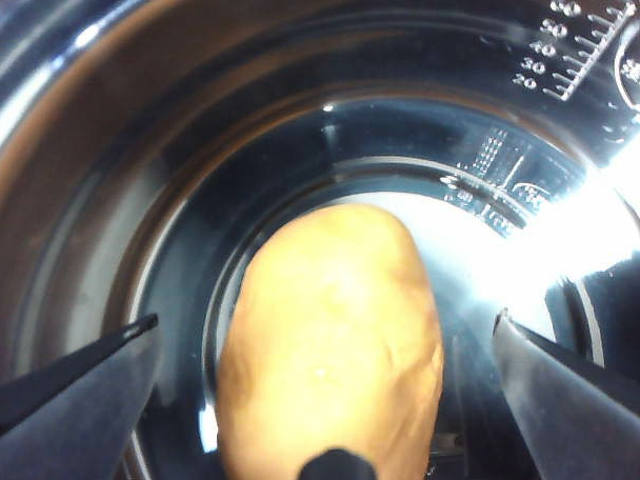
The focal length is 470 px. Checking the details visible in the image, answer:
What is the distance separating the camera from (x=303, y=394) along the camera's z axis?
0.093m

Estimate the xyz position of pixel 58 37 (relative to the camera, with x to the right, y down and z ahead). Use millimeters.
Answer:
(-63, -49, 115)

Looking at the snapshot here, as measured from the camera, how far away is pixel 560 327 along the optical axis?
0.536ft

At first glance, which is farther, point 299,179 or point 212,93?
point 299,179

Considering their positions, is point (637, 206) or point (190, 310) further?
point (190, 310)

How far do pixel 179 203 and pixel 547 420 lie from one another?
0.424 feet

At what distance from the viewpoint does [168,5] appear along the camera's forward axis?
11.8 centimetres

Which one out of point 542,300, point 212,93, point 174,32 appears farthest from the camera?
point 542,300

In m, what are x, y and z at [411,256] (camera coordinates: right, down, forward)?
(0.023, 0.004, 0.120)

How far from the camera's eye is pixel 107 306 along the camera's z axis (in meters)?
0.152

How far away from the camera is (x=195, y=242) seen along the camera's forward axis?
0.569ft

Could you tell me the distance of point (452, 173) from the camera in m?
0.179

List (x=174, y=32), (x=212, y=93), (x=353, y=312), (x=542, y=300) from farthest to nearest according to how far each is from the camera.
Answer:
1. (x=542, y=300)
2. (x=212, y=93)
3. (x=174, y=32)
4. (x=353, y=312)

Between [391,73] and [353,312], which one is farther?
[391,73]

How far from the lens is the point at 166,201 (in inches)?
6.37

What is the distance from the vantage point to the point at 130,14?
0.117 metres

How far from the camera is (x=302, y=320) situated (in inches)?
4.03

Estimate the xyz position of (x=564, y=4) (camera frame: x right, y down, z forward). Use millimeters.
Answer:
(60, -57, 114)

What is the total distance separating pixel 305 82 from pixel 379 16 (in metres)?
0.033

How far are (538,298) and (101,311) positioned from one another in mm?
148

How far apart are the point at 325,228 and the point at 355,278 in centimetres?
1.7

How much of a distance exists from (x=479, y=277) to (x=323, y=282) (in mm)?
94
